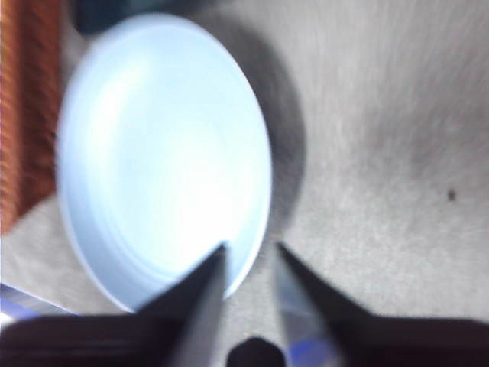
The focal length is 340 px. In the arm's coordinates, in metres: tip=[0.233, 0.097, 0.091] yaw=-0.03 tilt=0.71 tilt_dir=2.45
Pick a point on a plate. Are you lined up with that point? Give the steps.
Plate: at (153, 153)
Where the gripper would land, going straight down: (333, 242)
Gap right in the image ≈ -0.135 m
Gap up in the image ≈ 0.056 m
Image right, in the arm's axes = (cos(yaw), sin(yaw)) = (cos(-0.03), sin(-0.03)) = (1.000, -0.030)
Image up, in the arm's axes = (-sin(yaw), cos(yaw)) = (0.030, 1.000)
Move = gap right × image right + gap up × image up = -0.135 × (1.000, -0.030) + 0.056 × (0.030, 1.000) = (-0.133, 0.060) m
Target = tip + move = (0.233, 0.097) + (-0.133, 0.060) = (0.100, 0.157) m
Distance to move = √((-0.133)² + 0.060²) = 0.146 m
Lined up (within 0.02 m)? 0.146 ≥ 0.02, so no
